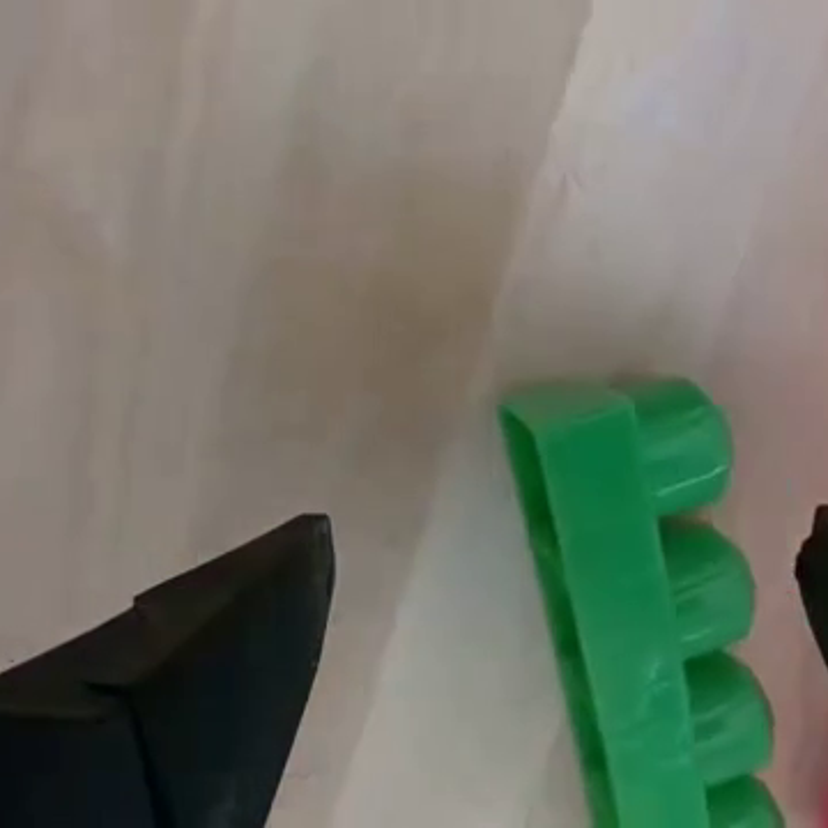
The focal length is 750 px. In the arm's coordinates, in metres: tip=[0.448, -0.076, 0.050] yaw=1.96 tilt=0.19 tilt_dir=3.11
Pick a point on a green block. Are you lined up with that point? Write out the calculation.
Green block: at (642, 585)
Going straight down, the gripper lands at: (548, 505)
Offset right in the image ≈ 0.016 m
Offset up in the image ≈ -0.015 m
Image right, in the arm's axes = (cos(yaw), sin(yaw)) = (cos(1.96), sin(1.96)) = (-0.379, 0.925)
Image up, in the arm's axes = (-sin(yaw), cos(yaw)) = (-0.925, -0.379)
Move = offset right · image right + offset up · image up = 0.016 · (-0.379, 0.925) + (-0.015) · (-0.925, -0.379) = (0.008, 0.020) m
Goal = tip + move = (0.448, -0.076) + (0.008, 0.020) = (0.456, -0.056) m
Distance to move = √(0.008² + 0.020²) = 0.022 m
Lined up (within 0.02 m)? 0.022 ≥ 0.02, so no
